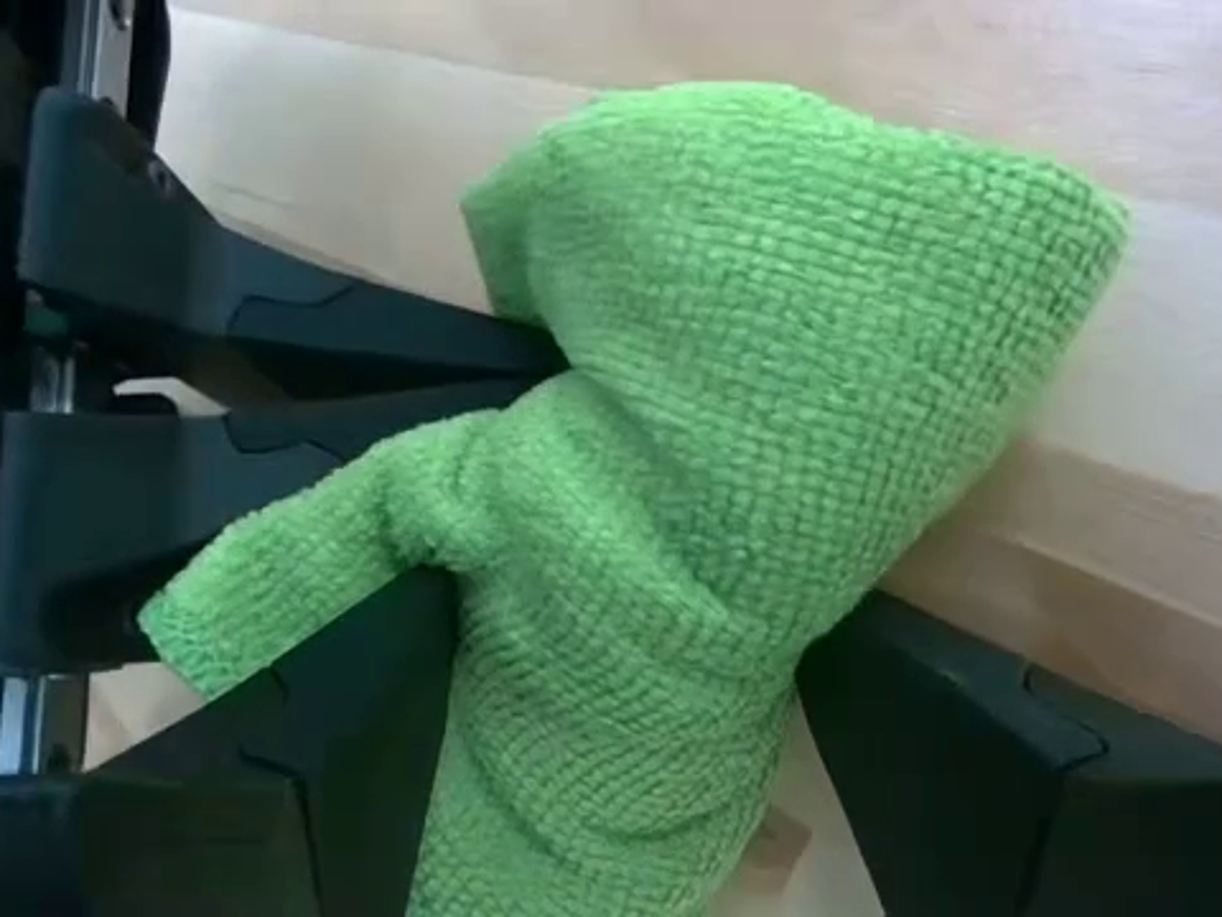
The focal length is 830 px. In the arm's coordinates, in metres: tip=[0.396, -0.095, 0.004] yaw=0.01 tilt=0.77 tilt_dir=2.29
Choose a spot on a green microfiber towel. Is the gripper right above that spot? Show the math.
Green microfiber towel: pixel (808, 276)
Where the gripper would land: (642, 600)
Error right in the picture ≈ 0.030 m
Error up in the picture ≈ 0.030 m
Picture right, in the arm's axes = (cos(yaw), sin(yaw)) = (cos(0.01), sin(0.01)) = (1.000, 0.010)
Picture up, in the arm's axes = (-sin(yaw), cos(yaw)) = (-0.010, 1.000)
Move = error right * picture right + error up * picture up = 0.030 * (1.000, 0.010) + 0.030 * (-0.010, 1.000) = (0.030, 0.030) m
Target = tip + move = (0.396, -0.095) + (0.030, 0.030) = (0.426, -0.065) m
Length of the move = sqrt(0.030^2 + 0.030^2) = 0.042 m
Lined up (within 0.02 m)? 0.042 >= 0.02, so no
